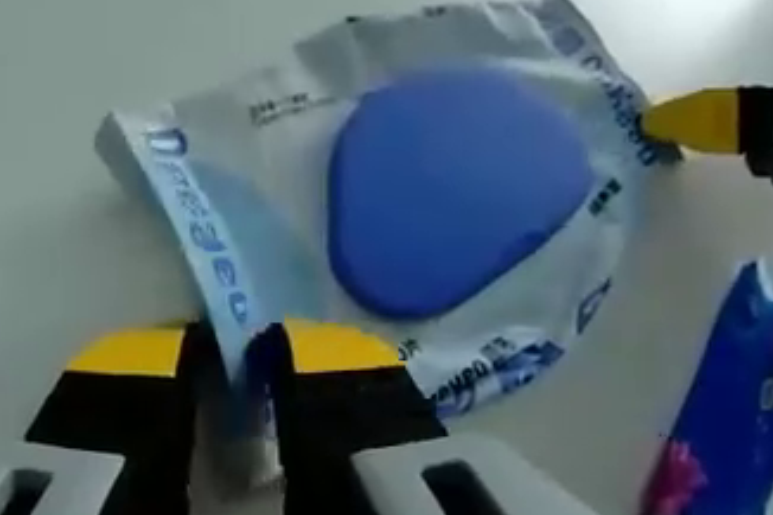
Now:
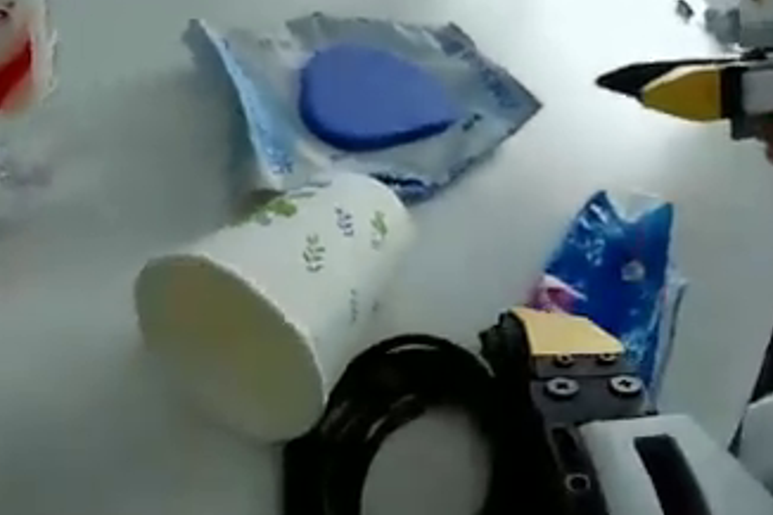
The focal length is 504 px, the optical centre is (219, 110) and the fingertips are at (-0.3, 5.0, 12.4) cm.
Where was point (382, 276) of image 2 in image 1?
out of view
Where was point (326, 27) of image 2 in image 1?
[370, 41]
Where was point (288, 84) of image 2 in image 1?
[302, 189]
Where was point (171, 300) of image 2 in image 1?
out of view
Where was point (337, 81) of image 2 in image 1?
[392, 163]
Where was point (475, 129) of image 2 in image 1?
[610, 211]
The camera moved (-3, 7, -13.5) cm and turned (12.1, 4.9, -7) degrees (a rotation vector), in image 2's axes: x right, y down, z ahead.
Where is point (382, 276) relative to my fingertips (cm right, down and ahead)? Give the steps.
Match in image 1: out of view, so can't triangulate
Depth ~ 14.8 cm
Right of the camera ~ 5.2 cm
Down from the camera ~ 5.3 cm
Offset = (right, down, depth) - fingertips = (5.2, 5.3, 14.8) - (-0.3, 5.0, 12.4) = (5.5, 0.3, 2.4) cm
If I closed now, would that point be between the fingertips? no
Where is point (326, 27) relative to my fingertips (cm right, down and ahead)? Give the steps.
Match in image 1: (370, 41)
Lens distortion: small
Corrected for the turn = (370, 41) rotated by (-12.1, -4.9, 7) degrees = (324, 164)
Parallax in y = 164 - 27 = 137 px
Pixels from centre = 164 - 110 = 54 px
Depth = (focal length * move down - pixels from centre * move ahead) / parallax = (504 * 7 - 54 * (-13.5)) / 137 = (3528 - (-729)) / 137 = 4257 / 137 = 31.1 cm
Right of the camera ~ 6.7 cm
Down from the camera ~ -5.3 cm
Offset = (right, down, depth) - fingertips = (6.7, -5.3, 31.1) - (-0.3, 5.0, 12.4) = (7.0, -10.3, 18.7) cm
If I closed now, would that point be between the fingertips? no
